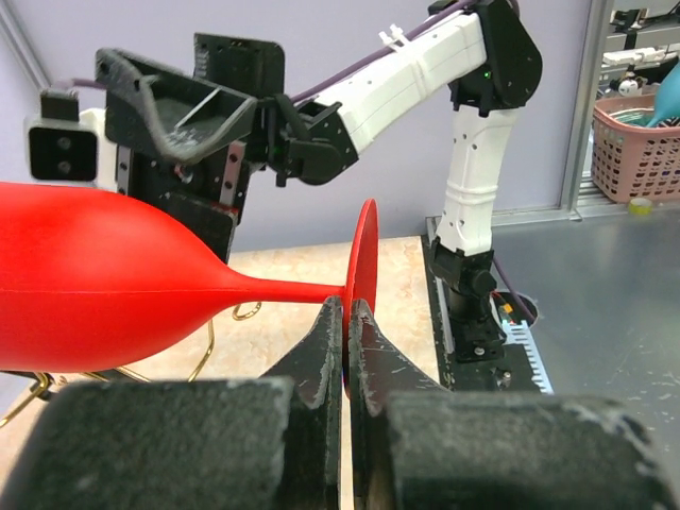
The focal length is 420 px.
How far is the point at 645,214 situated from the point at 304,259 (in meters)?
0.700

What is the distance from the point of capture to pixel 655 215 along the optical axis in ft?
2.680

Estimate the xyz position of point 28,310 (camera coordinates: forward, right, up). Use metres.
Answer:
(0.141, -0.109, -0.019)

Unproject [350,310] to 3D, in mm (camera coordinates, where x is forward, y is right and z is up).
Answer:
(131, 1, -17)

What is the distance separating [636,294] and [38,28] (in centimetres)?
114.5

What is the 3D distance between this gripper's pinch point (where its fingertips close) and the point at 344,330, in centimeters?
2.9

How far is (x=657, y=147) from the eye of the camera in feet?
2.490

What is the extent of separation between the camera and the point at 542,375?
567mm

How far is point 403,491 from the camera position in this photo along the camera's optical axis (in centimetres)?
3.1

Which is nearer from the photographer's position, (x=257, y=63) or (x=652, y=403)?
(x=257, y=63)

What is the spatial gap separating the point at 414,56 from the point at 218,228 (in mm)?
256

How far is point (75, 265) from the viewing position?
14.4 cm

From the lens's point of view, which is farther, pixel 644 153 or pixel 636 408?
pixel 644 153

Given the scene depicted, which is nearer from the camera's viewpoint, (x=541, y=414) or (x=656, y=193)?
(x=541, y=414)

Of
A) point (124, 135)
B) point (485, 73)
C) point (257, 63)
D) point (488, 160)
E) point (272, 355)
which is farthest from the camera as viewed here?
point (272, 355)

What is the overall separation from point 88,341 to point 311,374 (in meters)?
0.110

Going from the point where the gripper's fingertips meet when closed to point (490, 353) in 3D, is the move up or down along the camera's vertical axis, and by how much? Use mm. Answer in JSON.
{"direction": "down", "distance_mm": 123}

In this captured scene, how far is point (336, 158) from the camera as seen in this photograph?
1.251ft

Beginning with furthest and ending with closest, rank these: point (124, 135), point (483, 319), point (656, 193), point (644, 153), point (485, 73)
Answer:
point (656, 193), point (644, 153), point (483, 319), point (485, 73), point (124, 135)

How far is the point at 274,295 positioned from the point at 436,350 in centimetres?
52.1

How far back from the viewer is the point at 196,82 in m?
0.253

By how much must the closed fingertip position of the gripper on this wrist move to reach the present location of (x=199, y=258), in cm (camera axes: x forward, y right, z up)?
(1.5, -5.9, 1.8)

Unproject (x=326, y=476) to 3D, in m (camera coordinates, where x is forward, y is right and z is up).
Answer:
(0.064, -0.003, -0.034)

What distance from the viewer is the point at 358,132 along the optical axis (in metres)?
0.395

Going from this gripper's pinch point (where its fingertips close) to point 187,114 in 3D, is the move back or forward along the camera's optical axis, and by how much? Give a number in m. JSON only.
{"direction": "forward", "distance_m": 0.092}

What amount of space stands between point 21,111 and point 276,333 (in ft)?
2.102

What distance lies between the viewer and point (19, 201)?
156 millimetres
